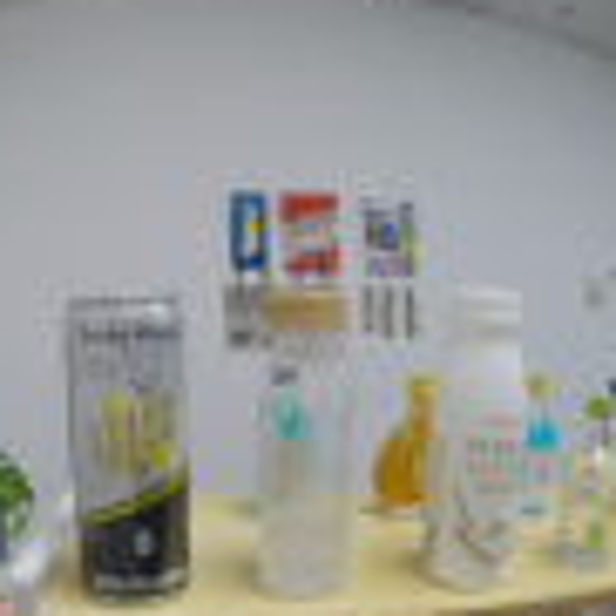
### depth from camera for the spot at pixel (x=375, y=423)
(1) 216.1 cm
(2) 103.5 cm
1

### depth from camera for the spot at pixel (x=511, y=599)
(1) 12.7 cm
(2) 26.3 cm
2

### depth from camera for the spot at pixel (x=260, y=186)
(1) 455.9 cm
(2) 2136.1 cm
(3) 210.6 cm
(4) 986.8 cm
3

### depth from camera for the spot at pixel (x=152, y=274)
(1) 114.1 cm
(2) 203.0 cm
2

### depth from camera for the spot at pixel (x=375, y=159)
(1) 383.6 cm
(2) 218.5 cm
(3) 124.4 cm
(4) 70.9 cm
2

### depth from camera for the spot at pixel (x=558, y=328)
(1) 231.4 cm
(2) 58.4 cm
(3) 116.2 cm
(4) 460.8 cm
1

